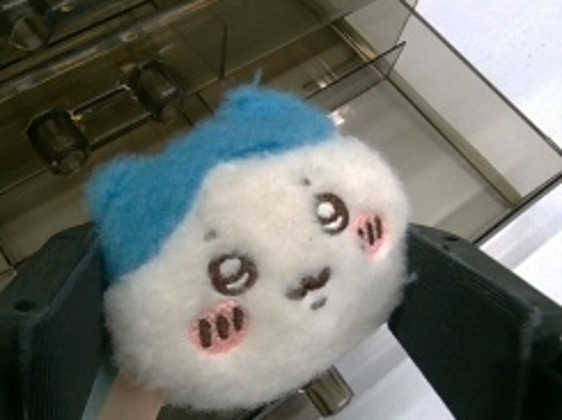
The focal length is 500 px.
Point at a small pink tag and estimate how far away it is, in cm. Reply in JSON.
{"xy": [134, 402], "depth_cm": 8.9}
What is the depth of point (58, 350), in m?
0.071
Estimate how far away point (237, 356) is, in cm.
8.5
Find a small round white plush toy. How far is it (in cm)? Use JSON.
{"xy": [251, 219], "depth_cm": 8.2}
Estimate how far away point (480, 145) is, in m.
0.165
